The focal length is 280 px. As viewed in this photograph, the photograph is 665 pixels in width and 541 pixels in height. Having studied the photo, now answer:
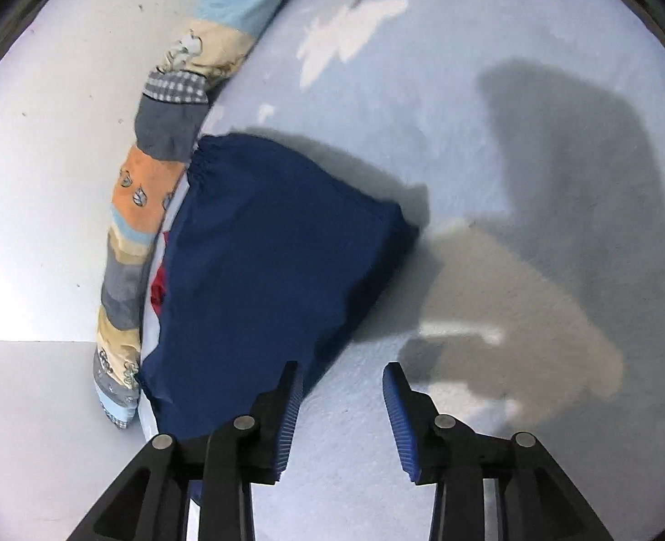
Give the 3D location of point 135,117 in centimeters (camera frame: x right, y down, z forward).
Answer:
(-40.8, -33.0, 40.6)

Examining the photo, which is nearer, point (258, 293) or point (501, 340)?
point (501, 340)

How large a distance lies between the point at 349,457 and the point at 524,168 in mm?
179

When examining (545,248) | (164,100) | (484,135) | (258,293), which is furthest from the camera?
(164,100)

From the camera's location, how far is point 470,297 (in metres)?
0.109

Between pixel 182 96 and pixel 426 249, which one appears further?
pixel 182 96

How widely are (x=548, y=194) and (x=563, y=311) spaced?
48mm

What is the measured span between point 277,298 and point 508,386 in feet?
0.459

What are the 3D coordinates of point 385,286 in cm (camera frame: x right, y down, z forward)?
(2.6, 0.8, 13.6)

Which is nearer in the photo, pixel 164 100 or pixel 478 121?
pixel 478 121

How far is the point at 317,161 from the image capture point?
0.619ft

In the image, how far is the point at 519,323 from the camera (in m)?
0.092

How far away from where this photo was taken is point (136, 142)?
0.426 m

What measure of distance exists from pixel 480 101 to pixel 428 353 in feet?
0.433

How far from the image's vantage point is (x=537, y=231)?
9.1cm

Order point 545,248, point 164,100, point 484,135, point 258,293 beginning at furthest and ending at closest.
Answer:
point 164,100
point 258,293
point 484,135
point 545,248

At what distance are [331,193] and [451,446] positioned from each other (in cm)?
14.1

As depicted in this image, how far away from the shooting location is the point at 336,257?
14.8 cm

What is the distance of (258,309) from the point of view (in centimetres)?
18.4

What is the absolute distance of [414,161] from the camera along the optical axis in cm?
13.5

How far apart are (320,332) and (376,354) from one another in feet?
0.111

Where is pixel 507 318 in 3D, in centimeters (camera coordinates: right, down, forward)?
(7.2, 1.8, 9.6)

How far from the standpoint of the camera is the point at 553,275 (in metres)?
0.085
